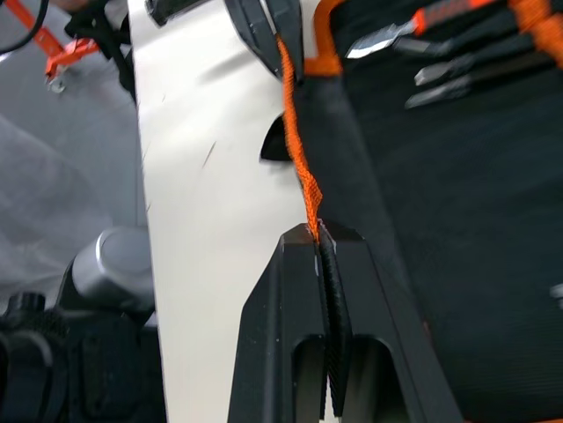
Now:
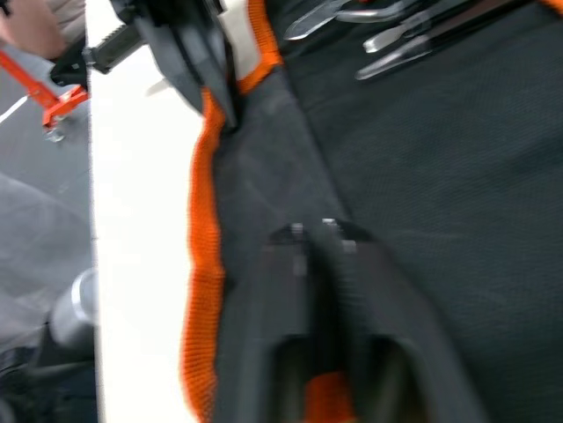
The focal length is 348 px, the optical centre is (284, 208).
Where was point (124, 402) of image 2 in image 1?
[187, 341]
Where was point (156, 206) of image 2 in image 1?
[211, 190]
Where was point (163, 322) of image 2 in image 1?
[220, 285]
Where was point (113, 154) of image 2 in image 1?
[167, 136]
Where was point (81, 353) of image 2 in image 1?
[99, 303]
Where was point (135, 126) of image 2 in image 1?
[189, 113]
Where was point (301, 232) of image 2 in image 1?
moved
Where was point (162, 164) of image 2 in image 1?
[216, 153]
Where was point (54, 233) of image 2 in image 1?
[57, 187]
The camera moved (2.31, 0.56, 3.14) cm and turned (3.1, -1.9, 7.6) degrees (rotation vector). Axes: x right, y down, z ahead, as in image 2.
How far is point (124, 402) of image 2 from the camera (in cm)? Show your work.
Same point in image 1: (187, 341)
Lens distortion: small
With the camera's turn undone = (187, 341) rotated by (-3.1, 1.9, -7.6) degrees = (217, 373)
Shift in x = 217 - 124 = 93 px
Pixels from centre = 217 - 284 = -67 px
Depth = (focal length × move right - pixels from centre × move ahead) / shift = (348 × 2.31 - (-67) × 3.14) / 93 = (803.88 - (-210.38)) / 93 = 1014.26 / 93 = 10.9 cm
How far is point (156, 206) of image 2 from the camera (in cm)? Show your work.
Same point in image 1: (211, 190)
Lens distortion: small
With the camera's turn undone = (211, 190) rotated by (-3.1, 1.9, -7.6) degrees = (222, 218)
Shift in x = 222 - 156 = 66 px
Pixels from centre = 222 - 284 = -62 px
Depth = (focal length × move right - pixels from centre × move ahead) / shift = (348 × 2.31 - (-62) × 3.14) / 66 = (803.88 - (-194.68)) / 66 = 998.56 / 66 = 15.1 cm
